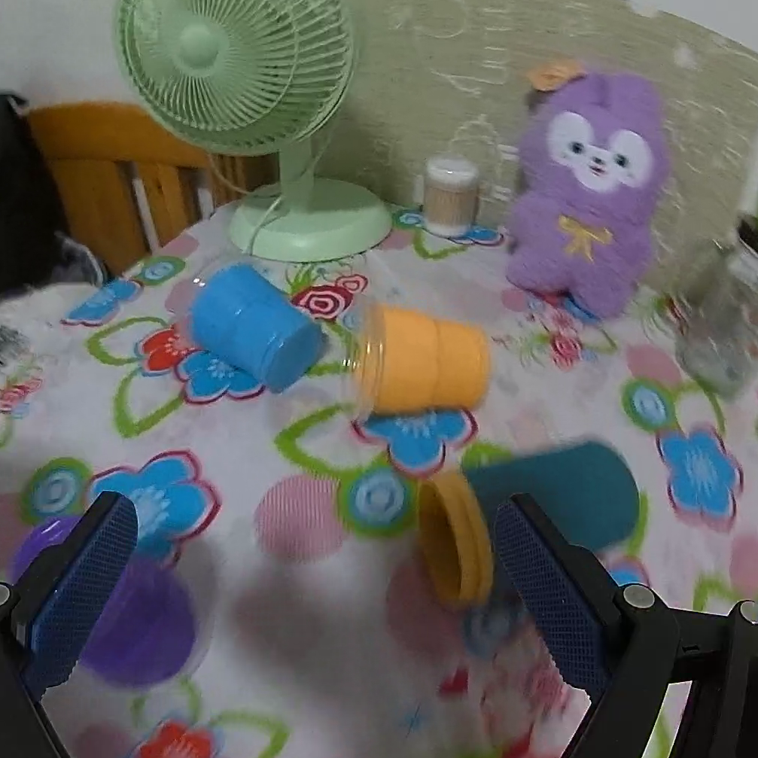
> For the green fan to come late in a sideways sweep across the picture, which side should the sweep start on, left or right?
Right.
> Splitting the picture with one vertical line so the purple cup near (x=144, y=633) and the purple plush toy land on different sides, which side gets the purple plush toy: right or left?
Right.
> To move the green fan to the centre of the picture, should it be slid right or left?
Right.
> If you set aside whichever of the purple cup near (x=144, y=633) and the blue cup near (x=241, y=318) is farther from the camera, is the blue cup near (x=241, y=318) what remains?
No.
> To stop the purple cup near (x=144, y=633) from being pushed sideways into the purple plush toy, which side of the purple cup near (x=144, y=633) should a stopper go on, left or right, as the camera sees it?
Right.
